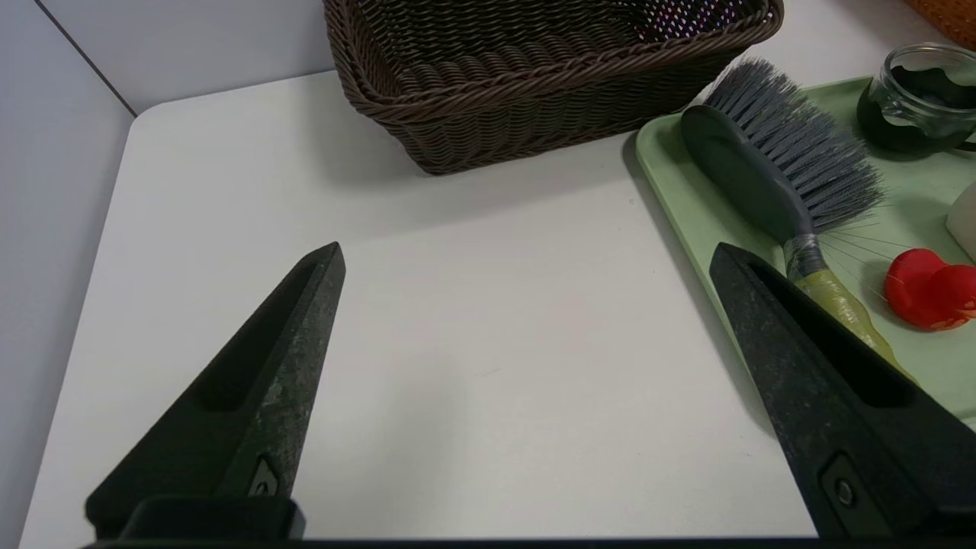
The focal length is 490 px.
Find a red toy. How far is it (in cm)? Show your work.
Position in the image: (926, 286)
Endpoints: (929, 250), (929, 331)
Span in the image = 331 - 250 = 81 px
Actual span ~ 4.9 cm
Distance from the camera = focal length * actual span / span in the image = 490 * 4.9 / 81 = 29.6 cm
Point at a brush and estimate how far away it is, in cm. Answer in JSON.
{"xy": [770, 168], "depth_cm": 31.5}
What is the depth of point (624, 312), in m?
0.32
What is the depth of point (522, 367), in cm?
30.7
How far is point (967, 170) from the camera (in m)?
0.35
